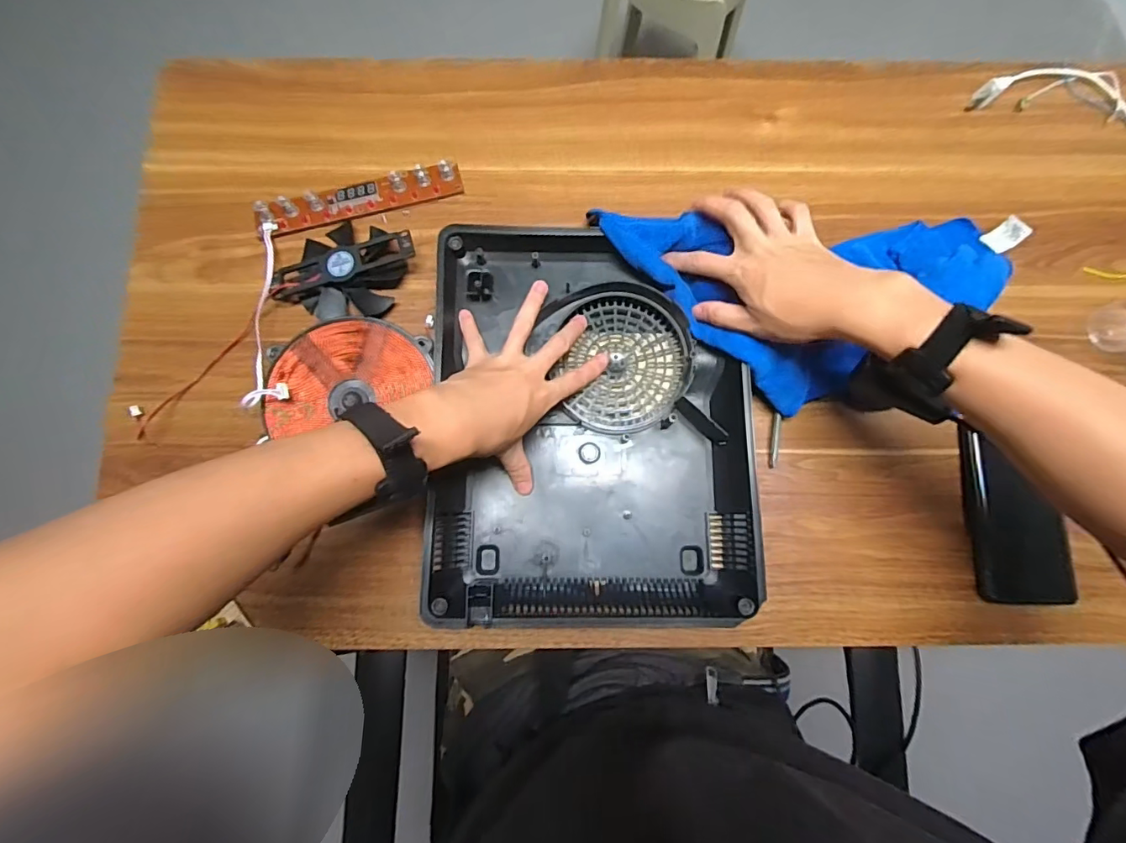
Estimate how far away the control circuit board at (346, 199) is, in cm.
50.3
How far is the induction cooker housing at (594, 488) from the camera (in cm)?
45.7
